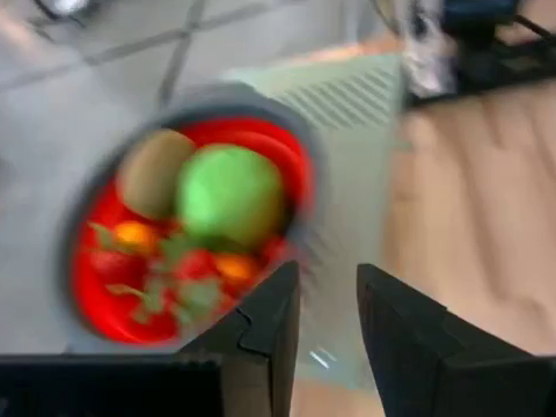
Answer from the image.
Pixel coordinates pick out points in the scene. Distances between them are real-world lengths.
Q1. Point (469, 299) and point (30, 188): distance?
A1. 250.6 cm

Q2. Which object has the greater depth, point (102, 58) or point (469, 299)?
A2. point (102, 58)

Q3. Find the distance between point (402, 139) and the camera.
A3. 48.3 cm

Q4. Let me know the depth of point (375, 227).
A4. 27.8 cm

